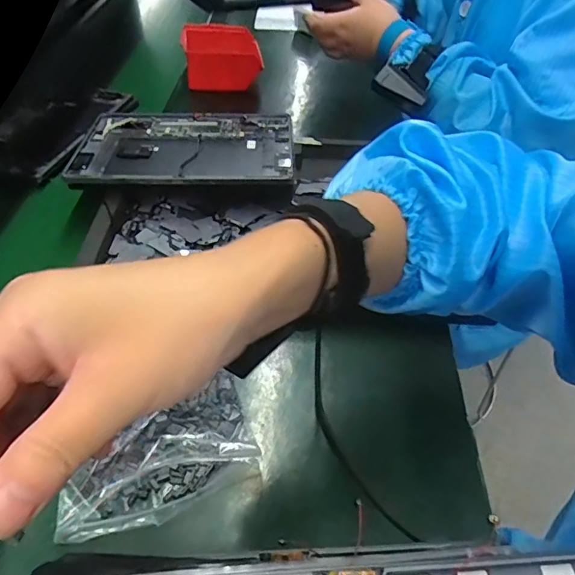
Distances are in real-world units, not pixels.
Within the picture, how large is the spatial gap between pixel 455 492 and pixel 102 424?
1.032ft

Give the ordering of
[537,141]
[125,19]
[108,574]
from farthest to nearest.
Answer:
[125,19], [537,141], [108,574]

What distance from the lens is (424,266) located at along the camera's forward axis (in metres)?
0.262

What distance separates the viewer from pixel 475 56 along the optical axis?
1.853ft

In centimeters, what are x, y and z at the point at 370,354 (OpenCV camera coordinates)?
(7.9, 6.3, 45.2)

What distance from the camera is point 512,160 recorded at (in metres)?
0.298

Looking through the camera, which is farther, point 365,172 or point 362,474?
point 362,474

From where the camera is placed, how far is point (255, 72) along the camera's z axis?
79.8 cm

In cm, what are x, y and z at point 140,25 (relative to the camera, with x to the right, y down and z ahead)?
(-41.1, -73.4, 134.2)

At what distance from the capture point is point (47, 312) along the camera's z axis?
0.153m

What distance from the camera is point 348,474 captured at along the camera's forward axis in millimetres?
384

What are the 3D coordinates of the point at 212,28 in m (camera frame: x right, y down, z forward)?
(-0.135, -0.465, 0.859)

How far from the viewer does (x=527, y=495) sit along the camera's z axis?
41.77 inches

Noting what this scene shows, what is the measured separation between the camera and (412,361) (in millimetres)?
449

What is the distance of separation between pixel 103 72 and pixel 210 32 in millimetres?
724

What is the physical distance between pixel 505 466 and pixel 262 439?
3.109 feet

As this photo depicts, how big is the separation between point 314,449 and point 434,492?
98 millimetres

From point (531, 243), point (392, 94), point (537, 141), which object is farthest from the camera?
point (392, 94)

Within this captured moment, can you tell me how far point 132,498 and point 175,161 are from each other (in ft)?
1.216

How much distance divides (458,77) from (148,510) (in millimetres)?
544

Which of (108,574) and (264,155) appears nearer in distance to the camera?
(108,574)

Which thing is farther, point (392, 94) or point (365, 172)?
point (392, 94)

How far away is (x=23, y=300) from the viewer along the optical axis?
0.507ft
